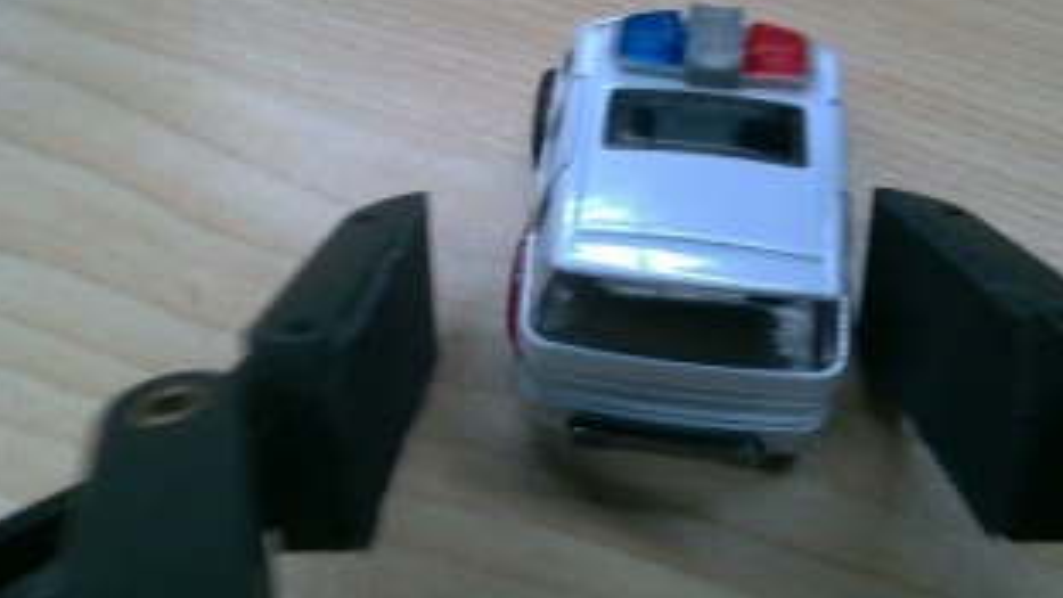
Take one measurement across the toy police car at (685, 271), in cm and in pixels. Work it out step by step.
Physical span ≈ 5.5 cm
Opposite edges: (662, 452), (721, 8)
Apparent span = √((721 - 662)² + (452 - 8)²) = 448 px
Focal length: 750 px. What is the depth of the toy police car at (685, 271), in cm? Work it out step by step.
Distance from the camera = focal length × physical span / apparent span = 750 × 5.5 / 448 = 9.2 cm
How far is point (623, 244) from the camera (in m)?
0.083
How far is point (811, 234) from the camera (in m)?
0.076
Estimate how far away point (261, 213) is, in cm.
11.7
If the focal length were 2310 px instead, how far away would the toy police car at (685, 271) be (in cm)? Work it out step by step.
Distance from the camera = focal length × physical span / apparent span = 2310 × 5.5 / 448 = 28.4 cm
